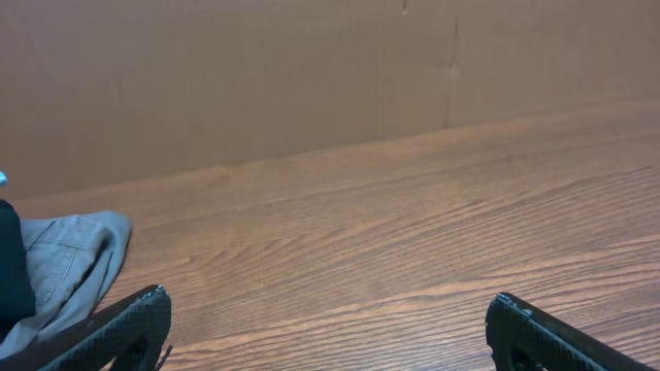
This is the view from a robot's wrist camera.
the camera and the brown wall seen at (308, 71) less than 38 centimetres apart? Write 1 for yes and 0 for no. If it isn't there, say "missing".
0
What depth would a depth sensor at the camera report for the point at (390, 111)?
62.1 centimetres
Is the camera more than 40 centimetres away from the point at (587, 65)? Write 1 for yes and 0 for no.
1
